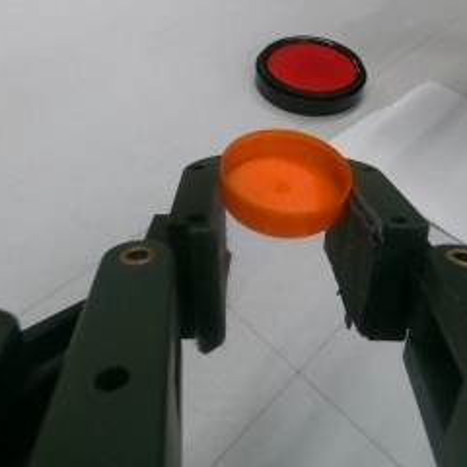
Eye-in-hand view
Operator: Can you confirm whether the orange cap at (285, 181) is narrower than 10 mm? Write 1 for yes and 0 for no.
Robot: 0
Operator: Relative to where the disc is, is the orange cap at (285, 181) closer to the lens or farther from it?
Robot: Closer
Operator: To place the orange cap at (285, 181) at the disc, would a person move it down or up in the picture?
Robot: Up
